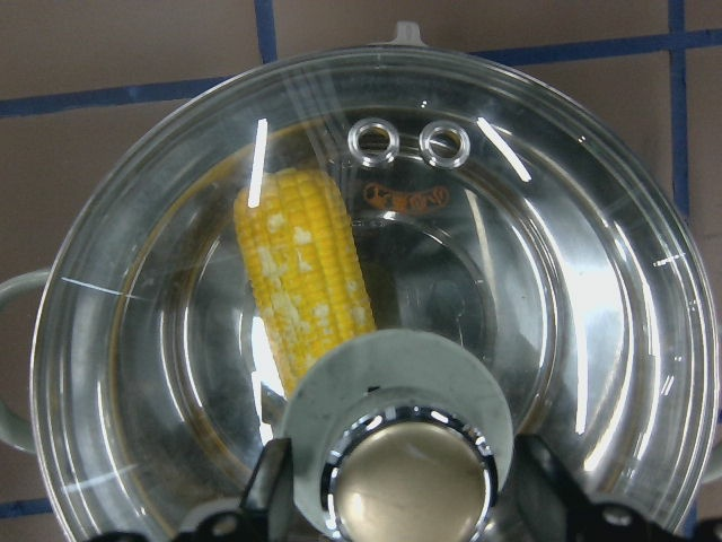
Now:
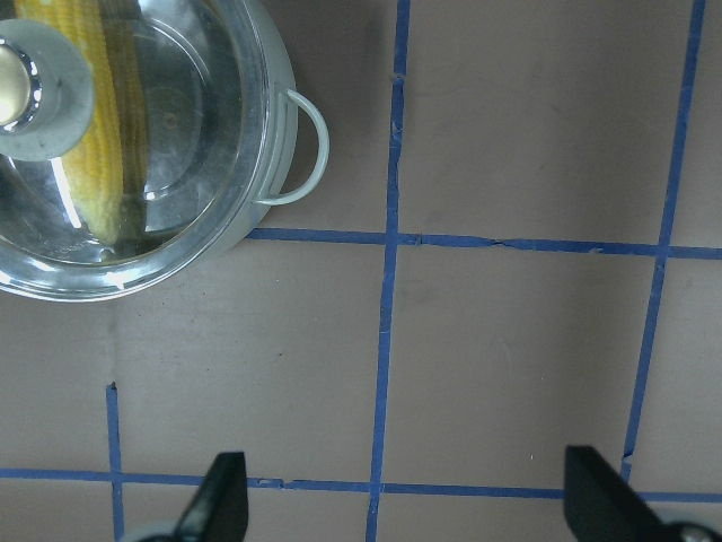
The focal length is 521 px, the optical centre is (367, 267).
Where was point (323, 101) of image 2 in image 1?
hidden
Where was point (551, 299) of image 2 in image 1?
out of view
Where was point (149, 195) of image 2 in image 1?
hidden
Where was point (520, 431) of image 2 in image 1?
out of view
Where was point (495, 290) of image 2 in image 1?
out of view
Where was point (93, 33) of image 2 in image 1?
[355, 261]
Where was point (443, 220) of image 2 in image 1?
out of view
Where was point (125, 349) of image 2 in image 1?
out of view
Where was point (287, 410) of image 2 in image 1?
out of view
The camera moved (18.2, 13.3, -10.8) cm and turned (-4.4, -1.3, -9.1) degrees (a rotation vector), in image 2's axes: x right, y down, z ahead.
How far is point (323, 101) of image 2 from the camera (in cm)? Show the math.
In image 1: hidden, so can't triangulate
Depth ~ 42.7 cm
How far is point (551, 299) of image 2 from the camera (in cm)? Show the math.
In image 1: out of view, so can't triangulate
Depth ~ 46.3 cm
